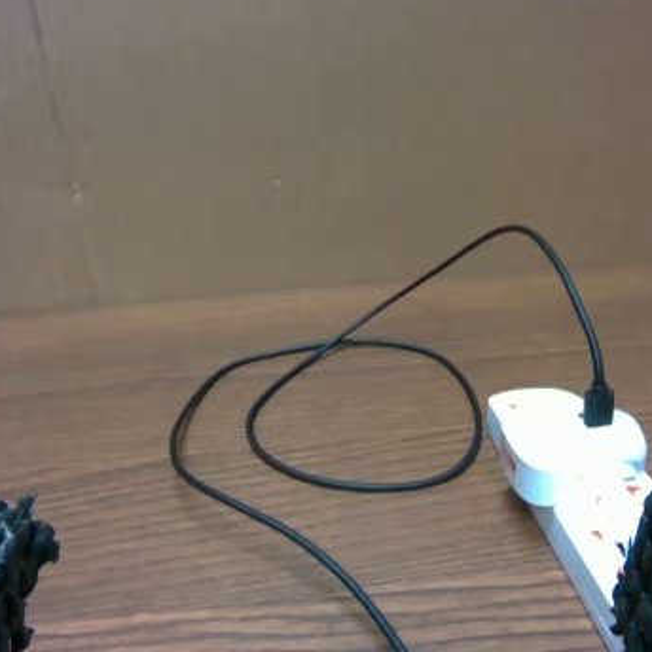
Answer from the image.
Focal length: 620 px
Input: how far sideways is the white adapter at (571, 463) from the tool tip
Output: Best guess: 4.5 inches right.
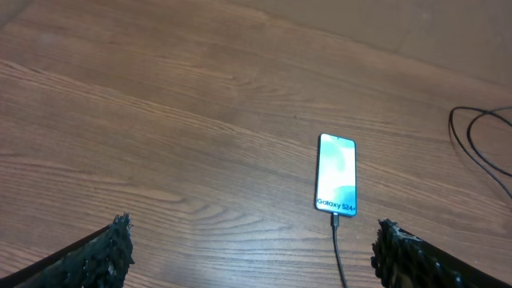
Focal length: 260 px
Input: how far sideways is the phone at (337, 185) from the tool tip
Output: Best guess: 5.8 inches right.
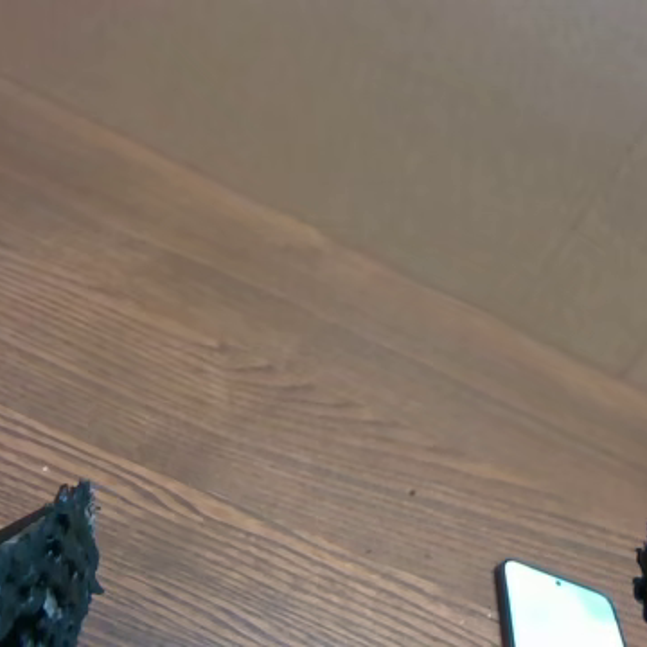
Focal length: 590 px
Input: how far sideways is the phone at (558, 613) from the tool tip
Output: Best guess: 3.9 inches right.
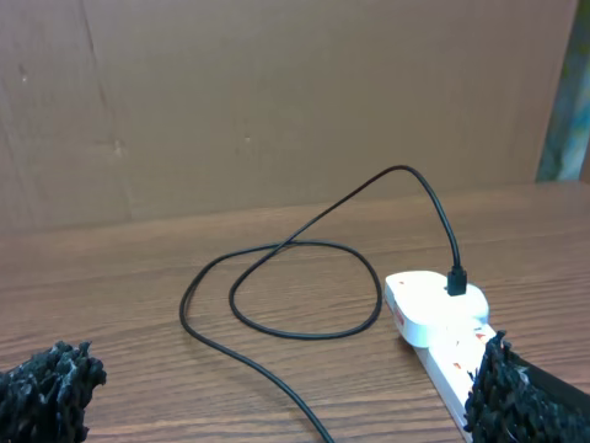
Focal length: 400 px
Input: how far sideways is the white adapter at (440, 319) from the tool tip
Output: Best guess: 4.6 inches right.
